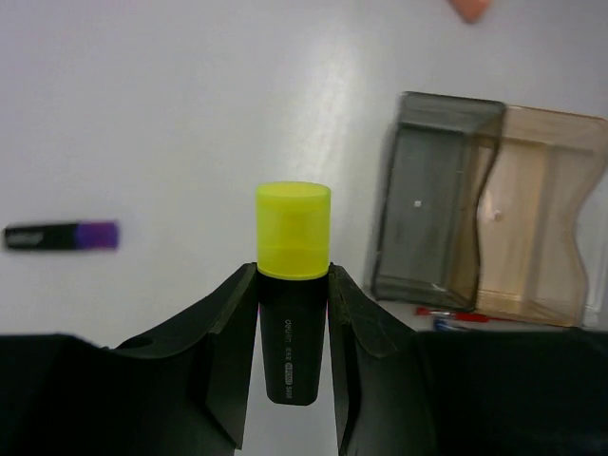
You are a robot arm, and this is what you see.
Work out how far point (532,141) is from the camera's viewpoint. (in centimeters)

33.9

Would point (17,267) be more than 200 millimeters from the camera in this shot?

Yes

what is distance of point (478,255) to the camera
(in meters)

0.342

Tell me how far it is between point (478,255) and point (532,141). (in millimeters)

116

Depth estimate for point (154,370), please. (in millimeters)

54

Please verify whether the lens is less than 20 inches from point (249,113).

Yes

